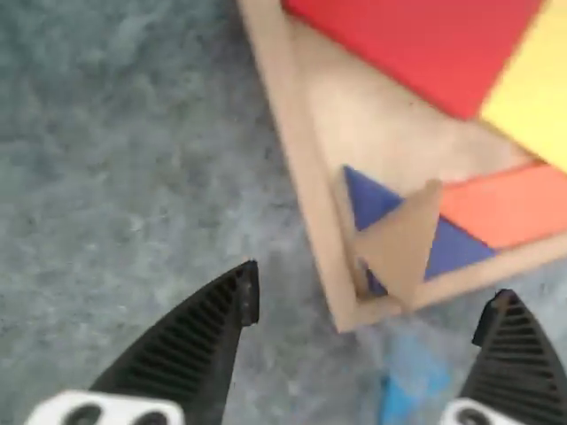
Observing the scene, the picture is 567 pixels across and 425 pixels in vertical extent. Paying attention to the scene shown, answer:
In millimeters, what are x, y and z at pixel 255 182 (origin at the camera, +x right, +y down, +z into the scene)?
(-12, -10, 130)

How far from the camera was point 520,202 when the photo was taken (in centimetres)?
14.0

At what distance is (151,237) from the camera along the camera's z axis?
0.423ft

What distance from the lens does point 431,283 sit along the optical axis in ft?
0.470

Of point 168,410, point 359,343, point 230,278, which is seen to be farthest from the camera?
point 359,343

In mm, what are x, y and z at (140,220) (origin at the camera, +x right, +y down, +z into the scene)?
(-48, 3, 127)

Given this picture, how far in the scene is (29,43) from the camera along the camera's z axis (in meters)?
0.108

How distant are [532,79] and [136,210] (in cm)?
13.2

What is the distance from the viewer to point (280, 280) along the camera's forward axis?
5.57 inches

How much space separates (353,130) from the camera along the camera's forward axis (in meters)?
0.128

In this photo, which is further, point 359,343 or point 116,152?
point 359,343

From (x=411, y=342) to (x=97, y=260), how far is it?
116mm

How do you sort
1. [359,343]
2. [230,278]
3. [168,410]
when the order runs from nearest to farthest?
1. [168,410]
2. [230,278]
3. [359,343]

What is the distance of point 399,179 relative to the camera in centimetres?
13.6

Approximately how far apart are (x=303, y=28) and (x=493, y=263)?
0.104 m

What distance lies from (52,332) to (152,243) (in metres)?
0.046

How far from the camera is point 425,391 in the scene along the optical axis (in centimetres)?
15.3

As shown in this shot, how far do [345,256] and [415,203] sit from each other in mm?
33

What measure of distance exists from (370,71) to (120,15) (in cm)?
7.3

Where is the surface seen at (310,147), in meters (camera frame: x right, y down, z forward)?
(0.006, -0.020, 0.123)

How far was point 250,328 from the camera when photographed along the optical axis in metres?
0.145

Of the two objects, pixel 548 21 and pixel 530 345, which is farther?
pixel 548 21
